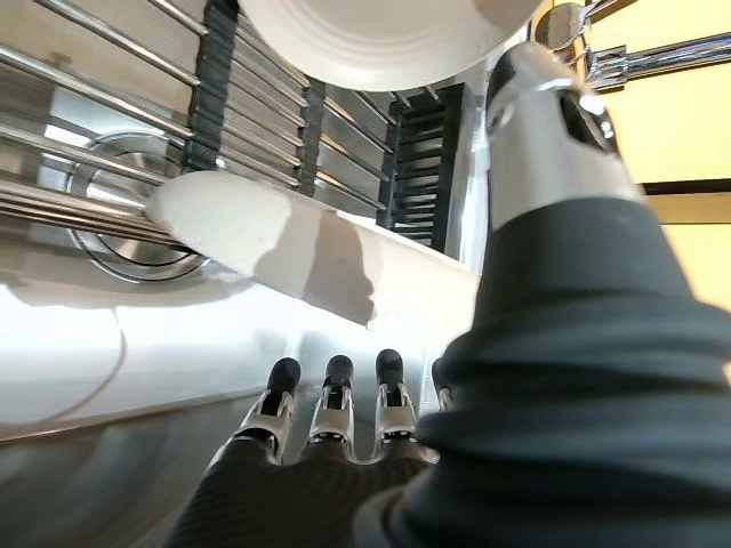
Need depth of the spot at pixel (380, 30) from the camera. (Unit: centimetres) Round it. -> 34 cm
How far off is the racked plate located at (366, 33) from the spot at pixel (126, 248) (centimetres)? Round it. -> 29 cm
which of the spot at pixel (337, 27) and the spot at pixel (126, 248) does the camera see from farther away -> the spot at pixel (337, 27)
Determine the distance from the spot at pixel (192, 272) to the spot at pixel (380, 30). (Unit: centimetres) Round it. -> 29 cm
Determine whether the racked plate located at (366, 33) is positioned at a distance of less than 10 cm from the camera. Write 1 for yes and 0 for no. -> 0
